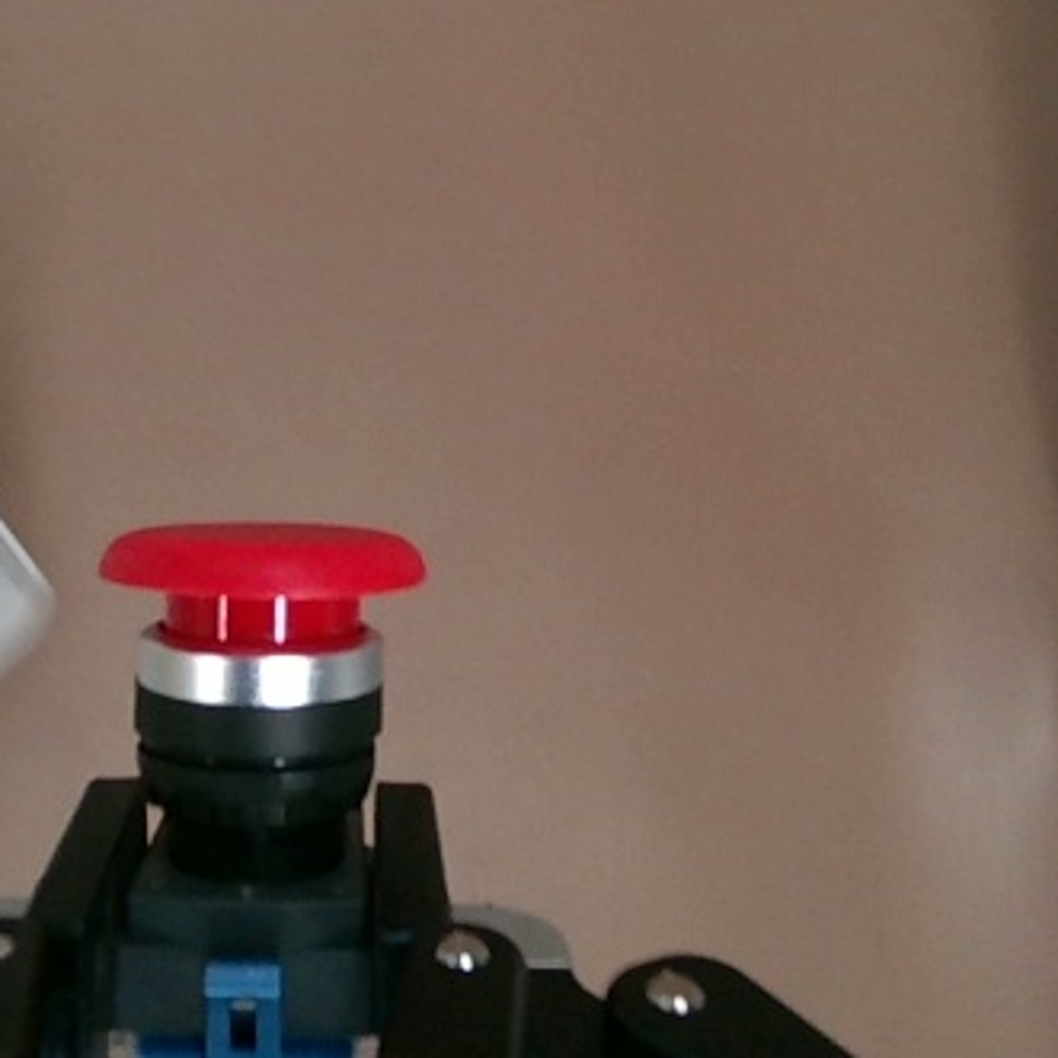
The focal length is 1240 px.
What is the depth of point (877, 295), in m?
0.499
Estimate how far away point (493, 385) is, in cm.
45.7
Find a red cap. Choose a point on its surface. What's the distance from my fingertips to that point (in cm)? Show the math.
Where the fingertips would meet: at (265, 861), depth ~ 16.4 cm
Red cap: at (250, 583), depth ~ 13.8 cm
Forward = object depth - fingertip depth = 13.8 - 16.4 = -2.6 cm
Right of the fingertips ~ 0.0 cm
Down from the fingertips ~ -4.1 cm
Straight-line distance = sqrt(forward**2 + right**2 + down**2) = sqrt((-2.6)**2 + 0.0**2 + (-4.1)**2) = 4.9 cm
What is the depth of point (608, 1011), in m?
0.110
